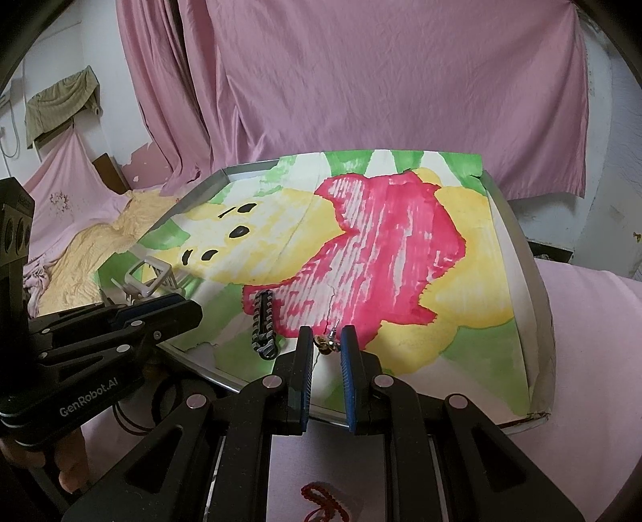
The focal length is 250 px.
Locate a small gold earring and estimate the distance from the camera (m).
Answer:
(326, 343), 0.132 m

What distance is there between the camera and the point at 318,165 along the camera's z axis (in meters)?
0.265

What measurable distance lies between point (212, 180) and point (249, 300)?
0.223 m

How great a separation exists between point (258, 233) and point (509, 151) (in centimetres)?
83.7

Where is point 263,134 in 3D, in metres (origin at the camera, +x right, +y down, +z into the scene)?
(-0.208, -0.475, 0.751)

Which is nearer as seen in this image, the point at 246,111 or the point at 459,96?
the point at 459,96

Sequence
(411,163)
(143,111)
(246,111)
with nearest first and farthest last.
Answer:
(411,163) < (246,111) < (143,111)

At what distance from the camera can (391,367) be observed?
11.8 cm

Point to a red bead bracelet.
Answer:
(325,499)

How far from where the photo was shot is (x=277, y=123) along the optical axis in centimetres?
73.3

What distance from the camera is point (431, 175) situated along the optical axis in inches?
8.65

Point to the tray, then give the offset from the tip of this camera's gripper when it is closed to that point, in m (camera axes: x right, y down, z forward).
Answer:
(517, 240), offset (0.137, -0.058, 0.004)

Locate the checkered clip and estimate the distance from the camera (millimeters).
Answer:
[263,321], 148 millimeters

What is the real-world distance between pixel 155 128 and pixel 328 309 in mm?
1722

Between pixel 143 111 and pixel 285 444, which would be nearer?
pixel 285 444

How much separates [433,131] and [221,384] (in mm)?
855

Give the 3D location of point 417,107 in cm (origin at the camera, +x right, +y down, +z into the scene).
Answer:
(30.5, -52.3, 61.8)

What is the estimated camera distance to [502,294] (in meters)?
0.131

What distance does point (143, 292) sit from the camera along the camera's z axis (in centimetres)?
15.2

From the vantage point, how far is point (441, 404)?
65 millimetres

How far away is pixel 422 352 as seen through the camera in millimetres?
120
